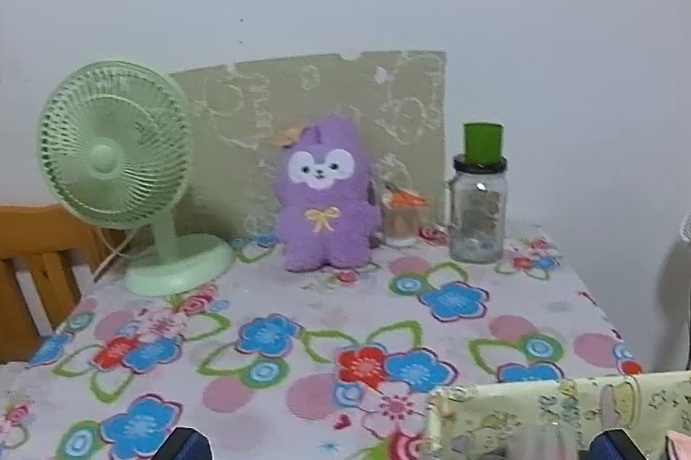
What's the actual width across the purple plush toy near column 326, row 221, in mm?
About 125mm.

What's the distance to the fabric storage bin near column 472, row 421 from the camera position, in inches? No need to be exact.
About 12in.

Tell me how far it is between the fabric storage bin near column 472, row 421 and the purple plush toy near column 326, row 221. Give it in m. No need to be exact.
About 0.39m.

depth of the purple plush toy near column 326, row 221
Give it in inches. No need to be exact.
About 24in.

